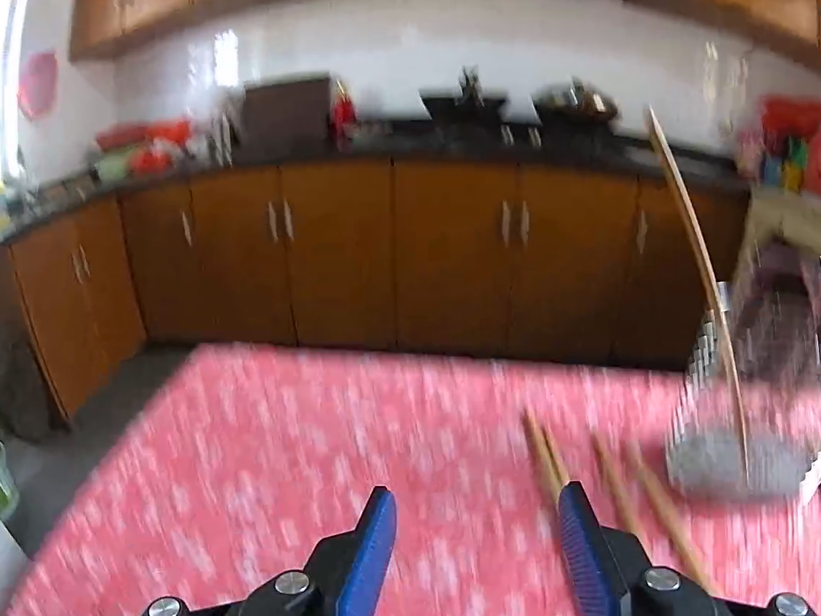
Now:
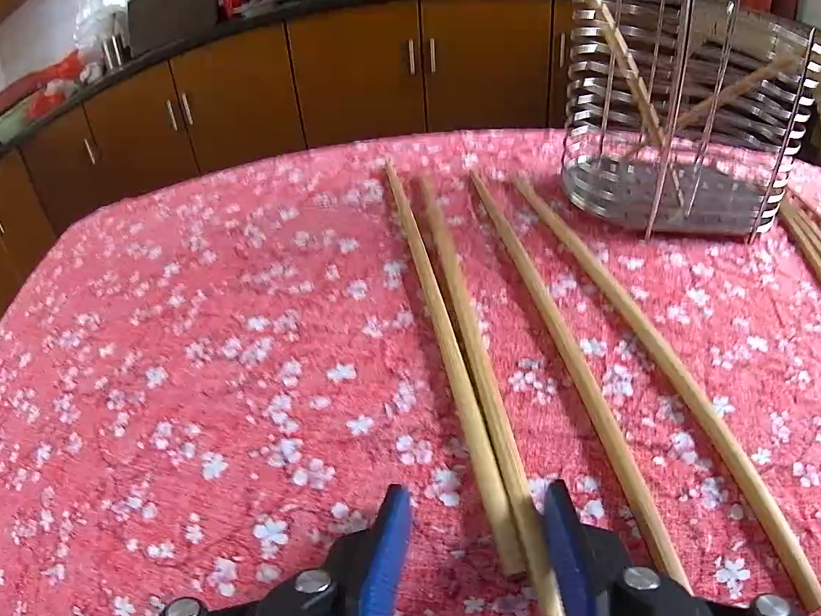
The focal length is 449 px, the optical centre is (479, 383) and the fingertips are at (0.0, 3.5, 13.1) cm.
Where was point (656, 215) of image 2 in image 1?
[728, 490]
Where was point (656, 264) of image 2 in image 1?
[723, 535]
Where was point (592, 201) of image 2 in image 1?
[686, 478]
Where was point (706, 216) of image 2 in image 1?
[764, 487]
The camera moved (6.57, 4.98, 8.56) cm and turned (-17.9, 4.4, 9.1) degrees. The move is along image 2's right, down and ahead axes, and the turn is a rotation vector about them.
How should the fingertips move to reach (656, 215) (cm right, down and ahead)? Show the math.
In image 1: (728, 490)
Lens distortion: too large to triangulate
Estimated depth ≈ 21.7 cm
Right of the camera ≈ 9.6 cm
Down from the camera ≈ -9.1 cm
Offset = (right, down, depth) - fingertips = (9.6, -9.1, 21.7) - (0.0, 3.5, 13.1) = (9.6, -12.6, 8.6) cm
Between the fingers? no
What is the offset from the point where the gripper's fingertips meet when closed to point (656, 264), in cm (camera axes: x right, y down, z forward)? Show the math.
In image 1: (723, 535)
Lens distortion: too large to triangulate
Estimated depth ≈ 20.4 cm
Right of the camera ≈ 8.8 cm
Down from the camera ≈ -5.9 cm
Offset = (right, down, depth) - fingertips = (8.8, -5.9, 20.4) - (0.0, 3.5, 13.1) = (8.8, -9.4, 7.3) cm
Between the fingers? no
